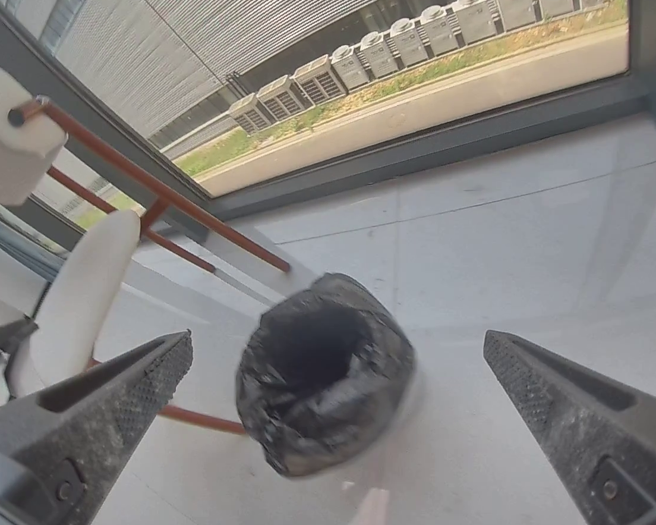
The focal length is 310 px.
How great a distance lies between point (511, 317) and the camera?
1.665 ft

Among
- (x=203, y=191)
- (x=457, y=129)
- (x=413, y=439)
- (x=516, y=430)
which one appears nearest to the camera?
(x=516, y=430)

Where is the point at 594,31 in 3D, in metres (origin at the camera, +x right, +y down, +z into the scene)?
(0.559, -0.437, 0.380)

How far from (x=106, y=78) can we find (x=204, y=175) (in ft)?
1.546

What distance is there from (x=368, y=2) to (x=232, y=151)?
62.3cm

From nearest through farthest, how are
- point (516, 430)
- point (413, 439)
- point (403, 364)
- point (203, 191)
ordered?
point (403, 364)
point (516, 430)
point (413, 439)
point (203, 191)

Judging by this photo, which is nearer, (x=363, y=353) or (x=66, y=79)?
(x=363, y=353)

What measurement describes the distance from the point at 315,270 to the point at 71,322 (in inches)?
21.61

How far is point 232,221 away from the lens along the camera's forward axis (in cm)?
113.1

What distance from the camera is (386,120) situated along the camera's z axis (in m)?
0.710

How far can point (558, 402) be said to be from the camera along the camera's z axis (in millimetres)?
62

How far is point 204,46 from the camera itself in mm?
587

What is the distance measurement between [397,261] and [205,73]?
0.672 m

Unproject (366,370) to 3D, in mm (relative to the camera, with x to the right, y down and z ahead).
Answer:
(43, 127, 362)

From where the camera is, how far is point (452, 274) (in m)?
0.603

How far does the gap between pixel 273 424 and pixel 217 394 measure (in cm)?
51.6

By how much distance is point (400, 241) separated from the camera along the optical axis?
27.66 inches

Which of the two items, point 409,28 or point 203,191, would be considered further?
point 203,191

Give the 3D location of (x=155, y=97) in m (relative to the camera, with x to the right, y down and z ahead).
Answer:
(-0.520, -0.459, 0.753)

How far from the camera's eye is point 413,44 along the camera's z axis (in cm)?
51.6

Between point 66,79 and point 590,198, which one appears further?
point 66,79

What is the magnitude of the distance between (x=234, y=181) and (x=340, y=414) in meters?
0.913

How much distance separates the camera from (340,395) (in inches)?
13.91
